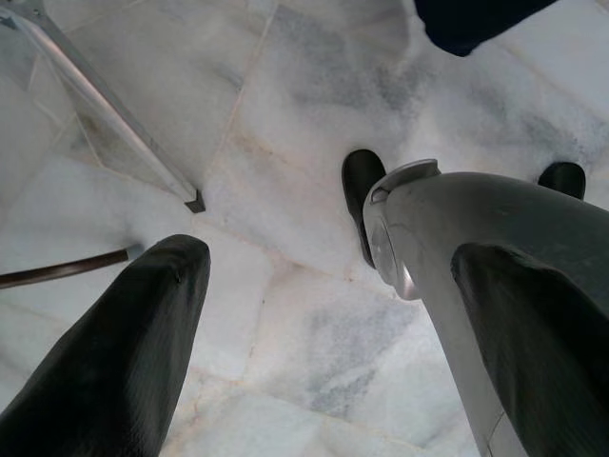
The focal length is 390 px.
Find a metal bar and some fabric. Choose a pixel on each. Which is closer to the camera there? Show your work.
Metal bar: at (43, 33), depth ~ 31.9 cm
Fabric: at (121, 343), depth ~ 5.9 cm
Depths: 5.9 < 31.9
Answer: fabric
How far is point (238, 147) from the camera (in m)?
0.604
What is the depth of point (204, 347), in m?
0.663
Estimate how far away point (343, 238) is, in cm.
62.2
